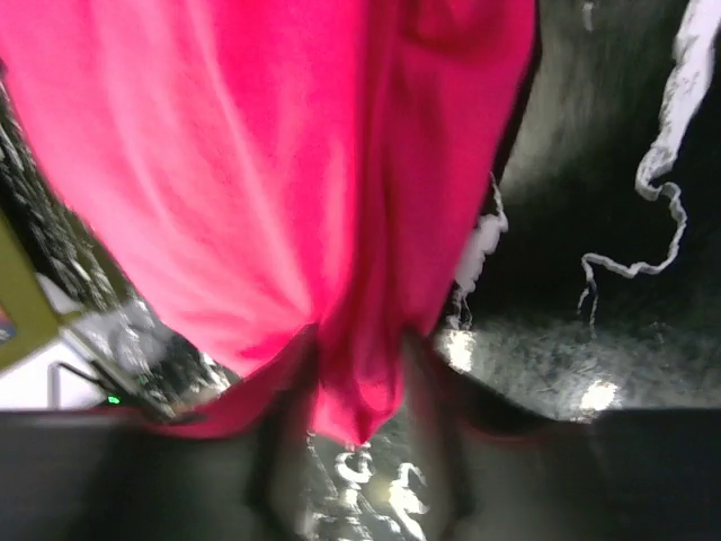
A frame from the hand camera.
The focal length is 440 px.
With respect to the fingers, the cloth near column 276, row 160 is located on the left.
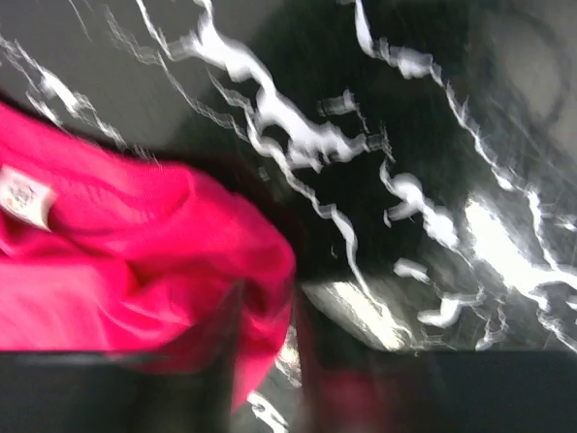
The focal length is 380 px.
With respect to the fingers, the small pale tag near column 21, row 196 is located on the left.
